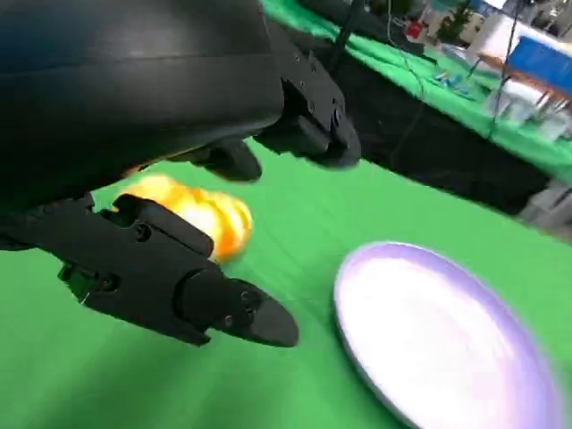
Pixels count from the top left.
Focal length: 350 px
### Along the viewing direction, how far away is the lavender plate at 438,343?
Looks like 304 millimeters.

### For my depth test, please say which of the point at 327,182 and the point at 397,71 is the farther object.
Probably the point at 397,71.

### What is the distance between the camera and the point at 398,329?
It's about 301 millimeters away.

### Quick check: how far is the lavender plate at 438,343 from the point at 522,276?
Roughly 237 millimeters.

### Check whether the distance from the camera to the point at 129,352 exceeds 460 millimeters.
Nope.

